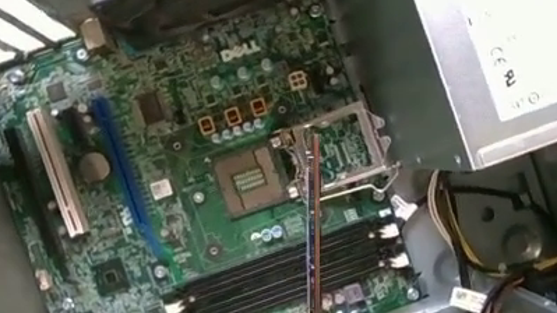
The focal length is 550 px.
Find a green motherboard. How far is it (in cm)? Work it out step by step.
Pixel: (168, 263)
Endpoints: (27, 247), (379, 137)
Span in the image = √((379 − 27)² + (247 − 137)²) = 369 px
Actual span ≈ 24.5 cm
Distance = focal length × actual span ÷ span in the image = 550 × 24.5 ÷ 369 = 36.5 cm
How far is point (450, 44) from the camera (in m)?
0.233
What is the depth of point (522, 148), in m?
0.235
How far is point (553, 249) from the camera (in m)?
0.390
